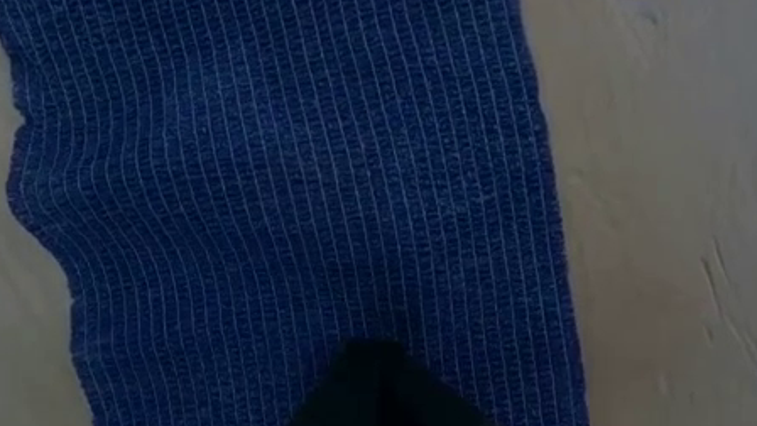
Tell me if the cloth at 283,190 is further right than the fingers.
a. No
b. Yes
a.
